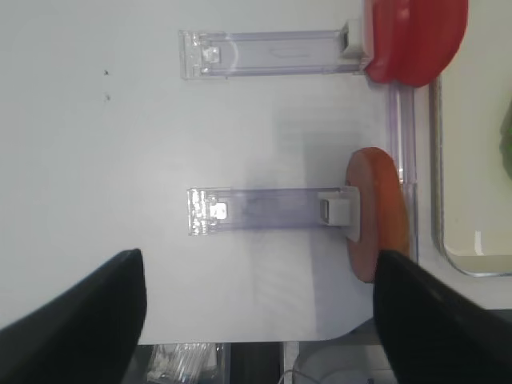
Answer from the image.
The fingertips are 20.3 centimeters off the table.
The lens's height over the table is 32.4 centimeters.
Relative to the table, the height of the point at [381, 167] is 8.5 centimeters.
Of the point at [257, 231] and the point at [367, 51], the point at [257, 231] is lower.
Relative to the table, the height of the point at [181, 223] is 0.0 centimeters.
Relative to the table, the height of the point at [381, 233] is 9.6 centimeters.
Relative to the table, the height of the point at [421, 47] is 7.4 centimeters.
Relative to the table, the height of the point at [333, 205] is 4.3 centimeters.
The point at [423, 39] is 7.6 centimeters above the table.
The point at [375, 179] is 8.7 centimeters above the table.
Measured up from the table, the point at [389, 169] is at 8.7 centimeters.
